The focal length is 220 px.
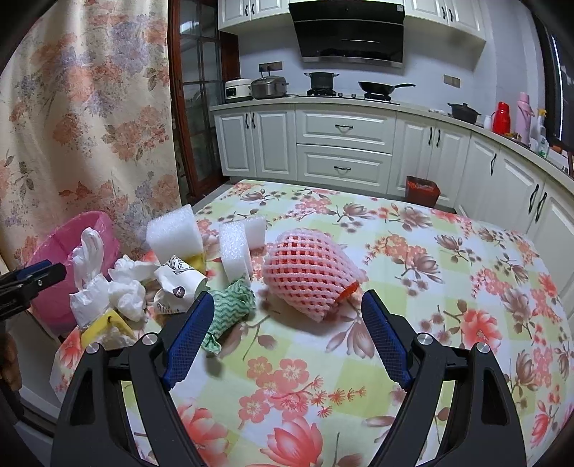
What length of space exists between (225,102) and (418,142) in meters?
1.68

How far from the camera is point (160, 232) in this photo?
24.3 cm

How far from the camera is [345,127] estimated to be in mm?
1400

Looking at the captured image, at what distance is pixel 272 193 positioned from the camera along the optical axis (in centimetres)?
48.6

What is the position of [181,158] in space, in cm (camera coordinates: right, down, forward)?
(-98.1, -72.3, 177.2)

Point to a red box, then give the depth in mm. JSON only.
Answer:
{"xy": [422, 190], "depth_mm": 1236}

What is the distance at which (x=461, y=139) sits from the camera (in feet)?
3.52

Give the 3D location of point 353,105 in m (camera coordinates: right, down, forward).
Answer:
(0.450, -0.909, 1.279)

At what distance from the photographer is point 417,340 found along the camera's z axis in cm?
6.9

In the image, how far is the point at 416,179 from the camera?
53.94 inches

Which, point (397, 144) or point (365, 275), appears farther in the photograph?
point (397, 144)

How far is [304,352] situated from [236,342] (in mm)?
71

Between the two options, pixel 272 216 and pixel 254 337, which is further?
pixel 272 216

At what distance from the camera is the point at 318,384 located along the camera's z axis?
17.0 cm

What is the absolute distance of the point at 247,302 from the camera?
0.23 meters

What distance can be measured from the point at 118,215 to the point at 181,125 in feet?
5.00

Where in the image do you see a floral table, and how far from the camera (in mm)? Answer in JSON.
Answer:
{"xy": [413, 287], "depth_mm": 251}

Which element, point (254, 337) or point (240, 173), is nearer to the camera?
point (254, 337)

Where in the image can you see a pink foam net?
[305, 273]

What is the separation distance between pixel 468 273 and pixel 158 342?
380 mm
